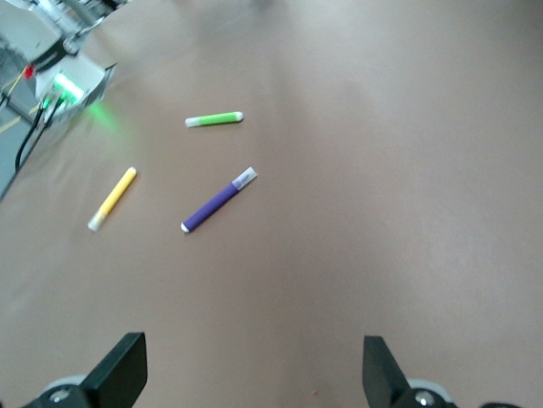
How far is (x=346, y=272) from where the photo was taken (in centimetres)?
37.9

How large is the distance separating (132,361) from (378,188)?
34.1cm

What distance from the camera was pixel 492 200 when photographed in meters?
0.35

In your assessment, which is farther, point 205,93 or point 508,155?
point 205,93

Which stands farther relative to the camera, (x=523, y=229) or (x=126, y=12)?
(x=126, y=12)

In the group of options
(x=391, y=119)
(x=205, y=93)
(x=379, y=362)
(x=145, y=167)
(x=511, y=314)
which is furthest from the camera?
(x=205, y=93)

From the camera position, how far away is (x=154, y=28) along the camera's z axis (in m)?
1.19

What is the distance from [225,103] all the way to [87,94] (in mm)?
621

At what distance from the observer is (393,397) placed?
0.11 metres

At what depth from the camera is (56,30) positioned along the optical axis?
0.98 meters

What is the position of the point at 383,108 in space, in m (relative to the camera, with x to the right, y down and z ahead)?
(0.150, -0.128, 0.491)

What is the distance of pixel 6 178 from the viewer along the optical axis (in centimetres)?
102.5

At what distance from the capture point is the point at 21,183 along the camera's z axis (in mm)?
952

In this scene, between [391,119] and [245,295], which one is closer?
[245,295]

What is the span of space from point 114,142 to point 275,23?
43.9cm

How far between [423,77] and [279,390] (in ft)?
1.38

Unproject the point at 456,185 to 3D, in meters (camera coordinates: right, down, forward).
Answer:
(0.192, -0.019, 0.375)

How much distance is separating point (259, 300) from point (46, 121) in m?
1.05

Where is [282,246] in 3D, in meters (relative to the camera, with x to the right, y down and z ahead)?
(0.014, 0.050, 0.438)

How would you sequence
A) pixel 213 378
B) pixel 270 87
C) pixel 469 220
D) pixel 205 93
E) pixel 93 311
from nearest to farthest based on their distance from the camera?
pixel 469 220 < pixel 213 378 < pixel 93 311 < pixel 270 87 < pixel 205 93

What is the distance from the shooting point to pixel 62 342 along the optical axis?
526mm

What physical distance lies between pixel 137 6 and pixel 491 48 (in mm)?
1396

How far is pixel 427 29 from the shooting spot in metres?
0.54
